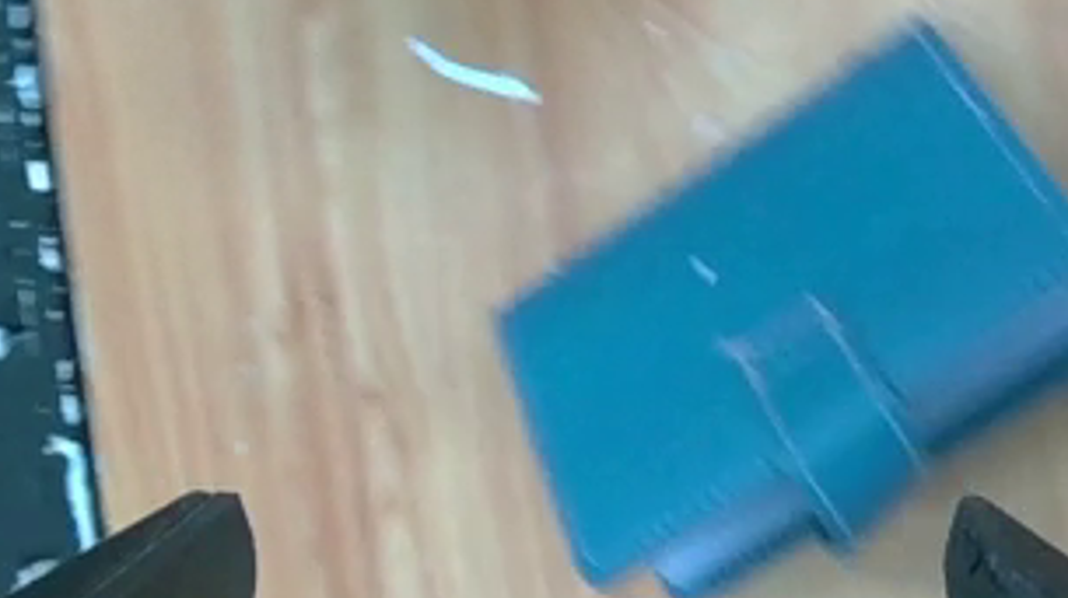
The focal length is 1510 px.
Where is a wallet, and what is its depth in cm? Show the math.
Location: (845, 299)
Edges: (559, 508), (1044, 171)
Size in the image = √((1044 - 559)² + (508 - 171)²) = 591 px
Real size ≈ 10.3 cm
Distance = focal length × real size / size in the image = 1510 × 10.3 / 591 = 26.3 cm
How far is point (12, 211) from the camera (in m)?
0.371
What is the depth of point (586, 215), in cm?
32.5
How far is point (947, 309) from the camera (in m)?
0.251
